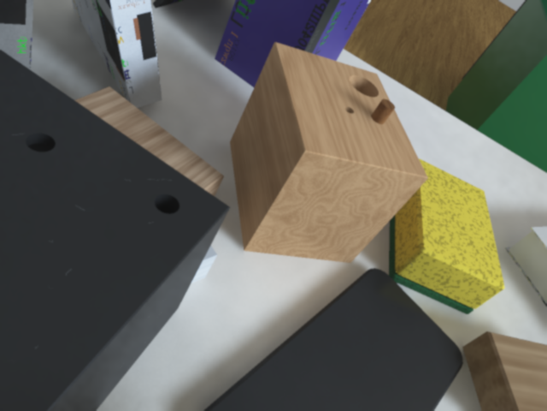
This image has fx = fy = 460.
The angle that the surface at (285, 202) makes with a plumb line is 0 degrees.
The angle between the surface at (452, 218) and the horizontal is 0 degrees.
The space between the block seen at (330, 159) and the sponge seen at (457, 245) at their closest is 2.6cm.
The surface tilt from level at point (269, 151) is 90 degrees.
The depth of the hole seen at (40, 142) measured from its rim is 0.5cm.
